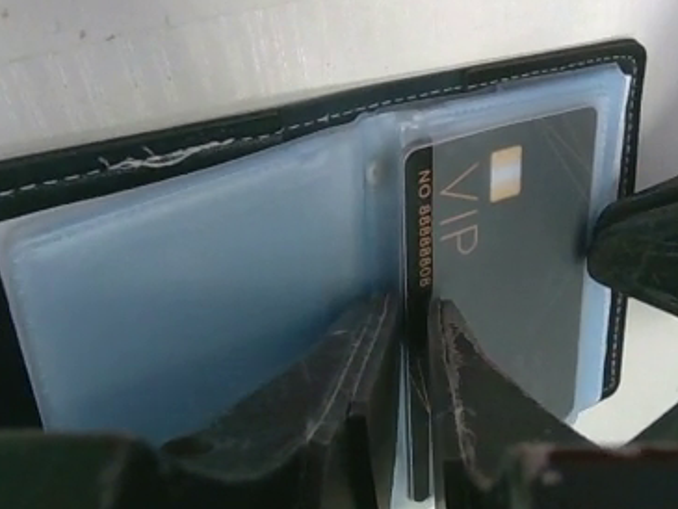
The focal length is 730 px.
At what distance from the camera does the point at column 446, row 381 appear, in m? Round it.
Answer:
0.10 meters
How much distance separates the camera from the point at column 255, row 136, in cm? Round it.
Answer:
13 centimeters
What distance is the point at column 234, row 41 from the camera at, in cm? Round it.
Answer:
12 centimeters
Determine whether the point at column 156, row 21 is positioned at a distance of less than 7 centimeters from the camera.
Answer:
nope
